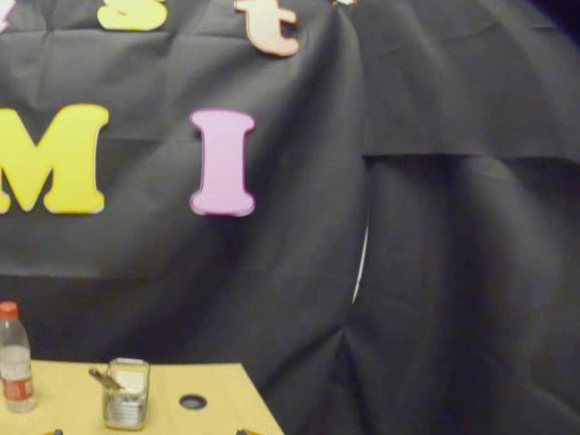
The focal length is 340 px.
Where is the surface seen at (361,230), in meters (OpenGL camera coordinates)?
(0.207, -0.033, -0.975)

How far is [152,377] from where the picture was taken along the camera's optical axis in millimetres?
590

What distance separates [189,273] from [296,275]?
11.51 inches

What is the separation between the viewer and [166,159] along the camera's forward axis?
2.586ft

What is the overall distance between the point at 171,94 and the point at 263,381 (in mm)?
948

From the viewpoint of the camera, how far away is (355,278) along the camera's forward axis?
38.21 inches

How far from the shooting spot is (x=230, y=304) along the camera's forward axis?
880 millimetres

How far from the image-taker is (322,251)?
3.103 ft

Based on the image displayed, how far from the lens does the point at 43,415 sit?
14.50 inches

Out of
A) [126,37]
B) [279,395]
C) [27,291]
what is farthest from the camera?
[279,395]

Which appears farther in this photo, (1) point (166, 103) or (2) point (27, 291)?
(1) point (166, 103)

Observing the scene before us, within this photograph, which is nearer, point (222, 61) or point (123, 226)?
point (123, 226)

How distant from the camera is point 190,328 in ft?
2.732

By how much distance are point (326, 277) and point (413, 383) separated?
0.409 meters

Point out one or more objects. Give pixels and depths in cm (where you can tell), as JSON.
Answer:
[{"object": "bottle", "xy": [14, 358], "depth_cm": 35.4}, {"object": "glass jar", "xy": [126, 394]}]

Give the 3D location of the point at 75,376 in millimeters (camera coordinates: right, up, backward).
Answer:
(-415, -365, -518)

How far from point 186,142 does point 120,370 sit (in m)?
0.613

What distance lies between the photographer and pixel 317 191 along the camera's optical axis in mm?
940
